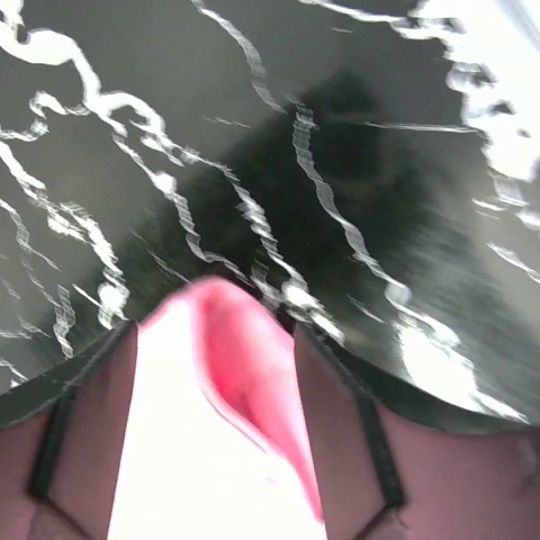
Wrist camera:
Distance of the pink cloth at x=216, y=466 from the lens?
A) 99 mm B) 200 mm C) 400 mm
B) 200 mm
